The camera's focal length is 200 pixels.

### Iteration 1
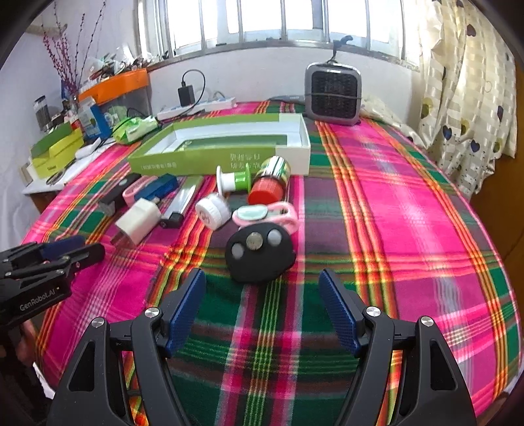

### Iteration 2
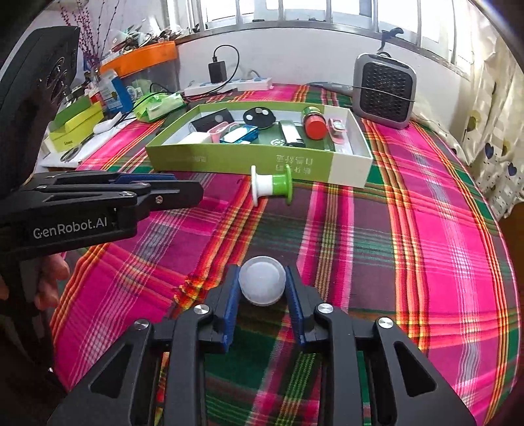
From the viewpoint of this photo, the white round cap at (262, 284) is 4.3in away.
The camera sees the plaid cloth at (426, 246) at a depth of 5.0in.
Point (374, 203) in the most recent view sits 6.4in from the camera.
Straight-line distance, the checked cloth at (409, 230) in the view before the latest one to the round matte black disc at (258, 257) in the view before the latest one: 5.6in.
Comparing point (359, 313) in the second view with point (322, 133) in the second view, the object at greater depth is point (322, 133) in the second view.
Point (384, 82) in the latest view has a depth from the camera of 9.0in.
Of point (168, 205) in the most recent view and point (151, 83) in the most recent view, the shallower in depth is point (168, 205) in the most recent view.
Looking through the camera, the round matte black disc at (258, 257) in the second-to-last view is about 4.9in away.
